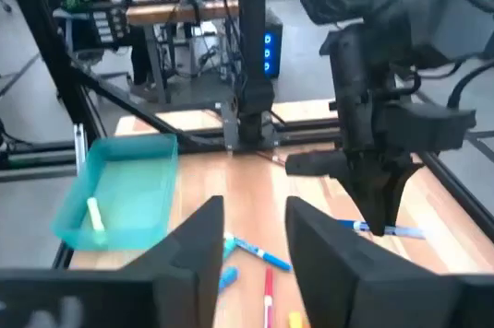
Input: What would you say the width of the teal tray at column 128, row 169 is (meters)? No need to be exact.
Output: Approx. 0.20 m.
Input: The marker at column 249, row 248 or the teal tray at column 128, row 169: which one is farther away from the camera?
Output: The teal tray.
